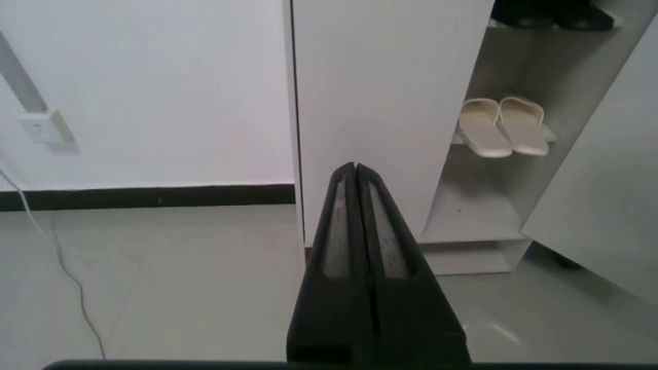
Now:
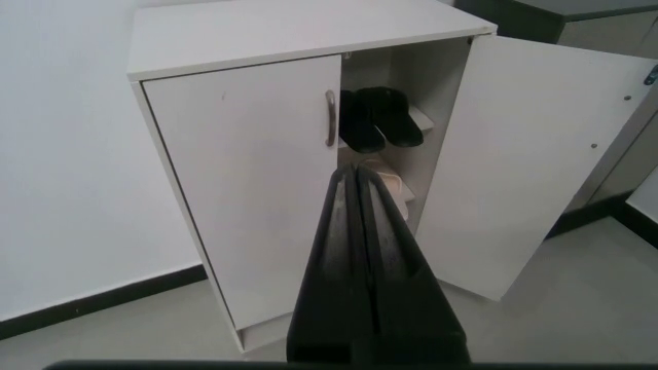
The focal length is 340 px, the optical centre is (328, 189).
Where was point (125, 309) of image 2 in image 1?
[200, 213]
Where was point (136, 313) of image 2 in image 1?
[209, 219]
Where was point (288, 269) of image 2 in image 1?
[384, 176]
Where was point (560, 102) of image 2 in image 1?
out of view
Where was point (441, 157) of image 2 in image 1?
[628, 56]
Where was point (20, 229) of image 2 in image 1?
[126, 93]
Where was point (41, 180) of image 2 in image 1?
[153, 38]
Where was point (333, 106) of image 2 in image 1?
out of view
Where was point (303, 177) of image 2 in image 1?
[440, 26]
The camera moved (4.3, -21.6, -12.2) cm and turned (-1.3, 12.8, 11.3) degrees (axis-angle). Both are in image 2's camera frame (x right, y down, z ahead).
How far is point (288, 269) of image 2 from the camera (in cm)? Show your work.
Same point in image 1: (384, 176)
Lens distortion: small
Corrected for the turn = (384, 176) rotated by (1.3, -12.8, -11.3) degrees = (304, 165)
Shift in y = 165 - 269 = -104 px
Pixels from centre = 165 - 189 = -24 px
Depth = (focal length * move down - pixels from centre * move ahead) / shift = (340 * (-21.6) - (-24) * (-12.2)) / (-104) = (-7344 - 292.8) / (-104) = -7636.8 / (-104) = 73.4 cm
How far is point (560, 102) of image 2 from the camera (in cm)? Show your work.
Same point in image 1: out of view, so can't triangulate
Depth by eye ≈ 54.7 cm
